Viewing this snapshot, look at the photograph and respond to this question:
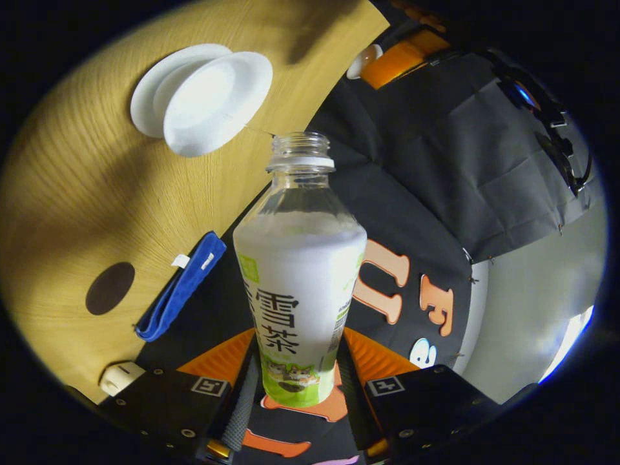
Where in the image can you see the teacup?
(215, 103)

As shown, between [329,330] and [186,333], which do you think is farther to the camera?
[186,333]

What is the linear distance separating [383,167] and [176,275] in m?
0.862

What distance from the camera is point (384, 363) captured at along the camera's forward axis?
83mm

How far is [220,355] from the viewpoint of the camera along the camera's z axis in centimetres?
8.8

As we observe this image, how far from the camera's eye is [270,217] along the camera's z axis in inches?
3.02

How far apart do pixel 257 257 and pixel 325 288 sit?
0.028 meters

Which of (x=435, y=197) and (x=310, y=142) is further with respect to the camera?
(x=435, y=197)

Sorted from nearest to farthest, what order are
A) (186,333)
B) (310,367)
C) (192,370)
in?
(192,370)
(310,367)
(186,333)

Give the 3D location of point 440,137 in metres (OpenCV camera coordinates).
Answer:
(0.573, -0.468, 0.676)

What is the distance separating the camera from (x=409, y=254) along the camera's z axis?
70.1 cm

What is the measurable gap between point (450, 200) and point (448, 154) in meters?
0.246

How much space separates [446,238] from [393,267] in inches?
16.36

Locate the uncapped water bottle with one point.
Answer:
(298,270)

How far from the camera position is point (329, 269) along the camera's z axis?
7.1 cm

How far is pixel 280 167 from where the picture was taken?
0.079 metres

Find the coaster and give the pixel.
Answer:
[110, 287]

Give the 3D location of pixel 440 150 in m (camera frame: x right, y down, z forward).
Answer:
(0.581, -0.408, 0.714)

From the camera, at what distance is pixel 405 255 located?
0.691 m

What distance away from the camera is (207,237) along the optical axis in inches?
13.72
